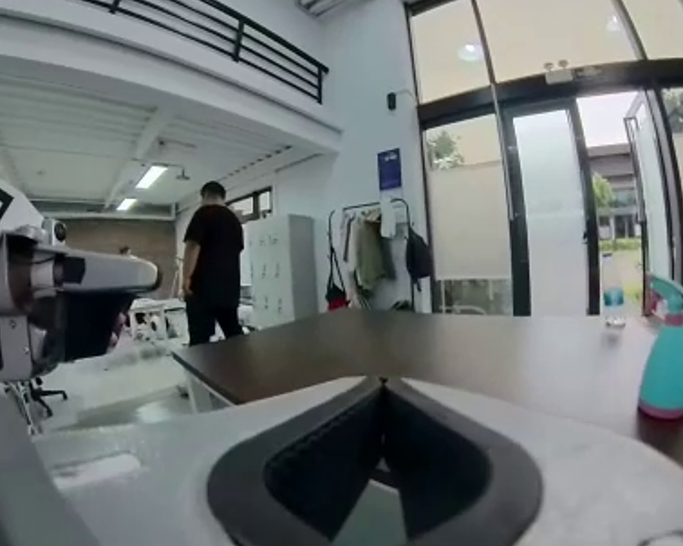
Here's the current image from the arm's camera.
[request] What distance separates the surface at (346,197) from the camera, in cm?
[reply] Approx. 319 centimetres.
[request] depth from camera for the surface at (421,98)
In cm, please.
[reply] Approx. 271 centimetres.
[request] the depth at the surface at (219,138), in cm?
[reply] Approx. 312 centimetres.
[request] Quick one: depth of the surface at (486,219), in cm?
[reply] Approx. 248 centimetres.
